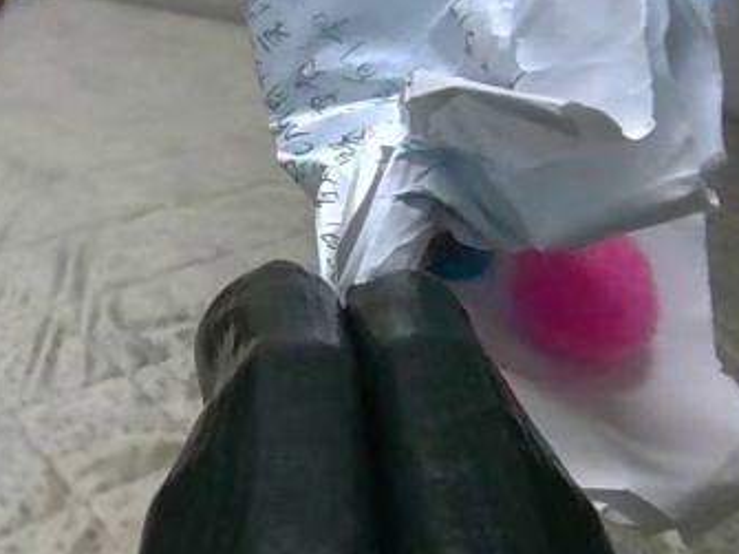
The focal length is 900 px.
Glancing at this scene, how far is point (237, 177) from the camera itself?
0.934 meters

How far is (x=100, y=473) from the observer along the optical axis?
565 millimetres

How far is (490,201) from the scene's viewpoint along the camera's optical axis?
11.3 centimetres

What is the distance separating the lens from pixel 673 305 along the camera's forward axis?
131 mm

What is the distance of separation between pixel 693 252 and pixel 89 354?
58.7 cm

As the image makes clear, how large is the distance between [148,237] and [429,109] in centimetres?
72.3

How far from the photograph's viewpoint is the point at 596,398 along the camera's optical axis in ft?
0.428

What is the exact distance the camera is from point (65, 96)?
998 mm

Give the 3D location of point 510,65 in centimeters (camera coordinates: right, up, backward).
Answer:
(1.8, 2.8, -11.9)

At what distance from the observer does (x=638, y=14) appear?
10.7 cm

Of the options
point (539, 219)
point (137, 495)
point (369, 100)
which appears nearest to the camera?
point (539, 219)

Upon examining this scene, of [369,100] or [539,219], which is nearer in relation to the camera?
[539,219]

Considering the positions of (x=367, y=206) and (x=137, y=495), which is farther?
(x=137, y=495)

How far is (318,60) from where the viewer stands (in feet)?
0.455

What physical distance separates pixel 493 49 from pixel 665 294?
0.042 m

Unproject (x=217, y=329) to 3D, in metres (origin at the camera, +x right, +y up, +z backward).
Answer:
(-0.016, -0.005, -0.090)

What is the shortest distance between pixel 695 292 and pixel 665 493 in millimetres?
28

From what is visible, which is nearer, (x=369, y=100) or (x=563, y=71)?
(x=563, y=71)

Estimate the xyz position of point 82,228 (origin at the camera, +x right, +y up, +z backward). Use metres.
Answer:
(-0.264, 0.044, -0.791)

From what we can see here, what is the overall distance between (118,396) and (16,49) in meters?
0.642

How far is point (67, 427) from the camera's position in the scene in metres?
0.589

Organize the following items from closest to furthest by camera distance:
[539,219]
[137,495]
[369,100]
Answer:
[539,219] < [369,100] < [137,495]

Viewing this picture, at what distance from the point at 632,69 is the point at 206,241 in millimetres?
737
